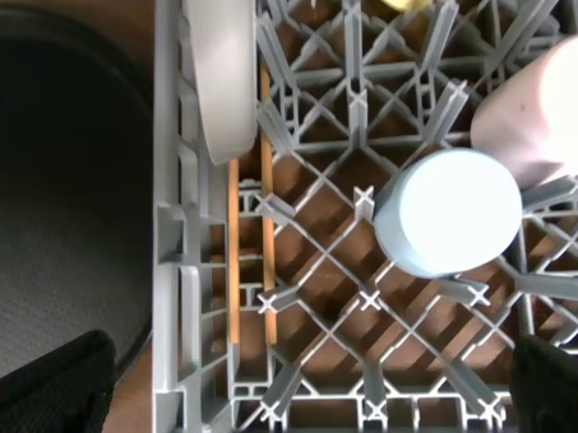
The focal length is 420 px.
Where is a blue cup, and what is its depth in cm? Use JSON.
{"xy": [448, 214], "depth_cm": 19.2}
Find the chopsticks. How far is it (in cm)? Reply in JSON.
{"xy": [268, 255], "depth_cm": 29.4}
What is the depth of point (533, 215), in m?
0.275
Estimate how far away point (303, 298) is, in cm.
30.2
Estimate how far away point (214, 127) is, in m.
0.180
